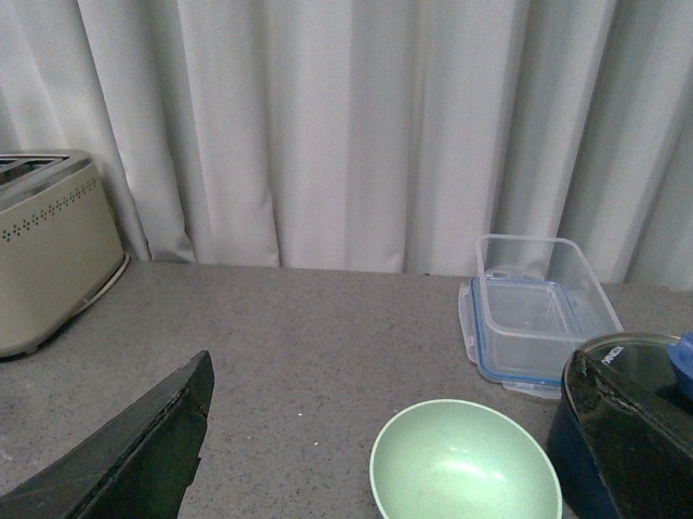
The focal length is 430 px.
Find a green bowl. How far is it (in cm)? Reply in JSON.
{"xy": [448, 458], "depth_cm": 36.2}
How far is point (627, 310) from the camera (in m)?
0.57
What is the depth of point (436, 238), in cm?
60.9
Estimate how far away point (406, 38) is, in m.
0.48
